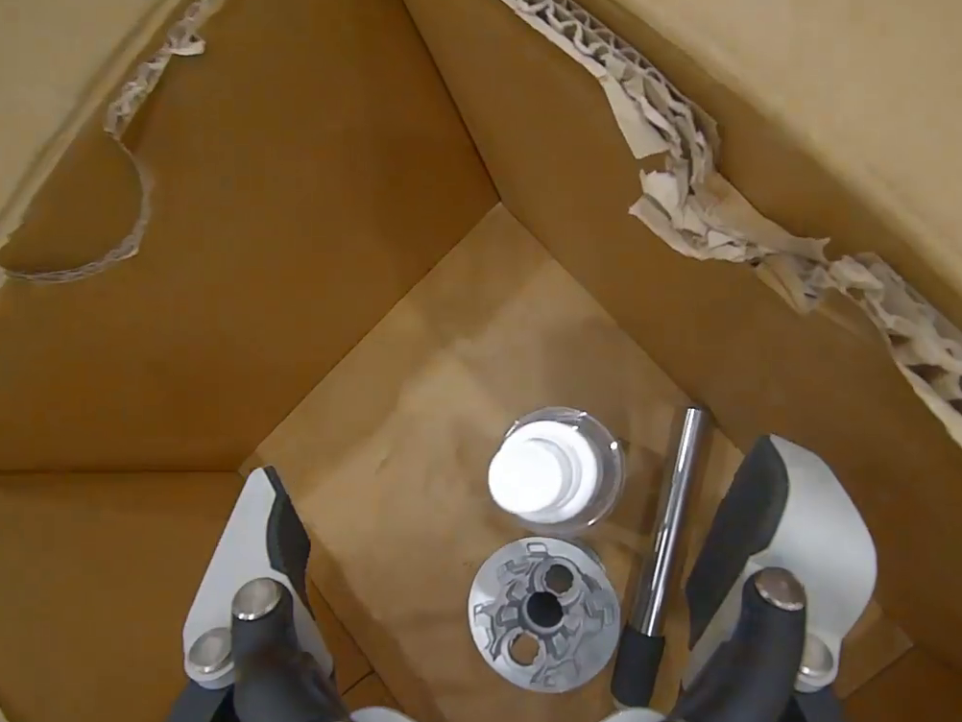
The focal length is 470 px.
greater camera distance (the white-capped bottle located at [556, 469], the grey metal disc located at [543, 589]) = grey metal disc
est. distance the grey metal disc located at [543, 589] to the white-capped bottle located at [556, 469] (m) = 0.080
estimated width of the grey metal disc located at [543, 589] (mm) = 56
